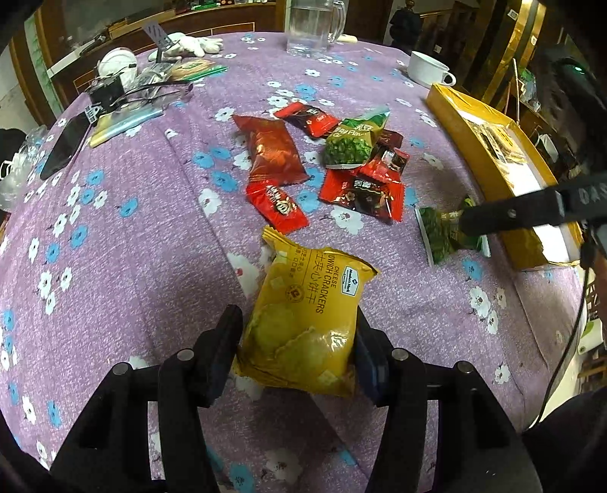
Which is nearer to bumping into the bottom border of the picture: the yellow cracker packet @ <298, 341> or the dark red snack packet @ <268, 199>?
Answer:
the yellow cracker packet
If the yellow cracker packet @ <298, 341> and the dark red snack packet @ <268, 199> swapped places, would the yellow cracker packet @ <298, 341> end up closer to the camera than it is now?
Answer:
no
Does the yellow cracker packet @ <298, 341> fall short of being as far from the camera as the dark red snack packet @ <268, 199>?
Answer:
yes
